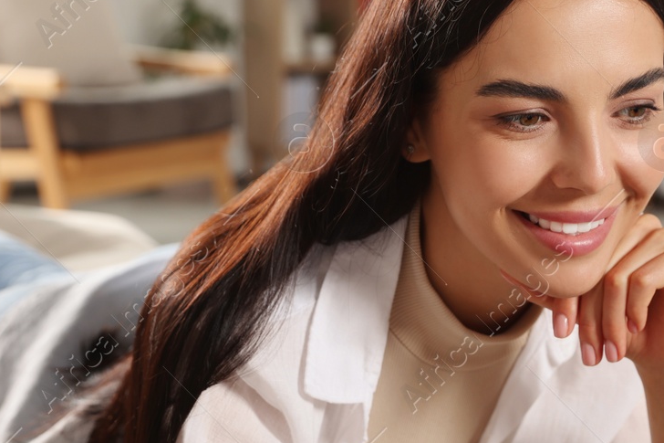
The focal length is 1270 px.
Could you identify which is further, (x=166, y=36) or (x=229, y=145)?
(x=166, y=36)

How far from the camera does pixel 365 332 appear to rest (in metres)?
1.02

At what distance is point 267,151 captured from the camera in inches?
211

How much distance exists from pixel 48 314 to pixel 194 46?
3.93 meters

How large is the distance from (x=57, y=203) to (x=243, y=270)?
2.68m

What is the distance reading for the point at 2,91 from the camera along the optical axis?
109 inches

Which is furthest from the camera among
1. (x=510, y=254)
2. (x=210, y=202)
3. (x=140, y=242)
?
(x=210, y=202)

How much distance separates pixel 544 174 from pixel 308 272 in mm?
205

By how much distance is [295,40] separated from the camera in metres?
5.35

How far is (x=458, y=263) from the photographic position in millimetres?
1042

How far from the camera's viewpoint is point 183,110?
383 cm

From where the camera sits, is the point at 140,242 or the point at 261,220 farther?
the point at 140,242

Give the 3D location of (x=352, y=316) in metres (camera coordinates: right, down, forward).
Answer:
(0.02, 0.08, 1.01)

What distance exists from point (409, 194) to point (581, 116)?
0.19 metres

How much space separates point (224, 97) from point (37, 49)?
577 mm

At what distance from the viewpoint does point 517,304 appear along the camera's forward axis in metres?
1.09

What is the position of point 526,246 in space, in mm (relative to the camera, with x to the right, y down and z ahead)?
(147, 18, 954)

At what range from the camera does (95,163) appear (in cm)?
365

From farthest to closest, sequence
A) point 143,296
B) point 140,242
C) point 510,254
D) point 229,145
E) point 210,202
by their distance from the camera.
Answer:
1. point 210,202
2. point 229,145
3. point 140,242
4. point 143,296
5. point 510,254

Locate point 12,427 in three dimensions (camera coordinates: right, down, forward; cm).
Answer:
(-31, 20, 129)

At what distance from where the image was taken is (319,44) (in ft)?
17.5

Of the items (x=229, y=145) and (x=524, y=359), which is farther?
(x=229, y=145)

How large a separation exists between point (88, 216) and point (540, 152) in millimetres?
1486
